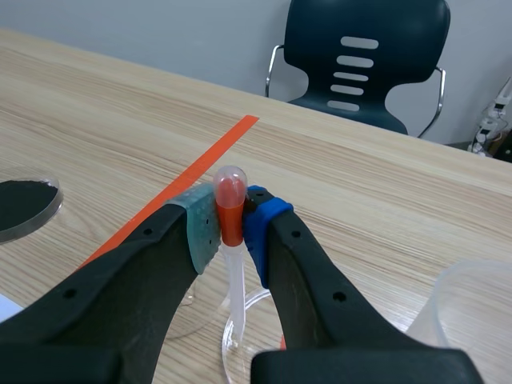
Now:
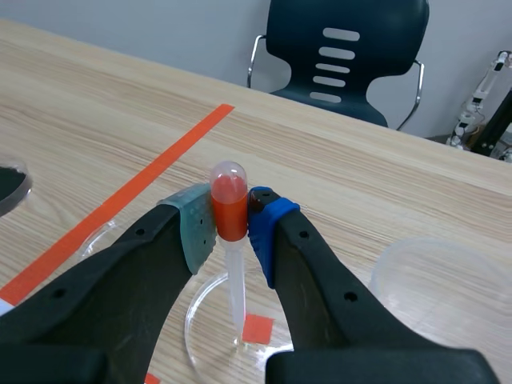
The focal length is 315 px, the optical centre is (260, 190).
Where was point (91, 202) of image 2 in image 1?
[121, 217]
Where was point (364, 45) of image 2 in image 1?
[383, 53]
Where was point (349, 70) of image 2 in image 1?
[367, 78]
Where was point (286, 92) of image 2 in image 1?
[303, 101]
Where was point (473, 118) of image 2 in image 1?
[495, 125]
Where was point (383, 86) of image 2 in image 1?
[403, 93]
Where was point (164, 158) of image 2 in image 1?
[191, 171]
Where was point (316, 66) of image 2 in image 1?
[334, 74]
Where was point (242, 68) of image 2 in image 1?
[260, 78]
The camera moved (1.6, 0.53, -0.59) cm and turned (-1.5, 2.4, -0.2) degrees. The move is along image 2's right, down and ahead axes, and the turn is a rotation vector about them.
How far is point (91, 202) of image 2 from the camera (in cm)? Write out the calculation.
In image 1: (121, 217)
Lens distortion: small
Corrected for the turn = (121, 217) rotated by (1.5, -2.4, 0.2) degrees = (105, 209)
Parallax in x = 105 - 91 = 14 px
Pixels from centre = 105 - 260 = -155 px
Depth = (focal length * move right - pixels from centre * move ahead) / parallax = (315 * 1.6 - (-155) * (-0.59)) / 14 = (504 - 91.45) / 14 = 412.55 / 14 = 29.5 cm
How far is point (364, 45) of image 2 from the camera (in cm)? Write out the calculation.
In image 1: (383, 53)
Lens distortion: small
Corrected for the turn = (383, 53) rotated by (1.5, -2.4, 0.2) degrees = (370, 46)
Parallax in x = 370 - 364 = 6 px, too small to triangulate
Estimated depth ~ 93.6 cm
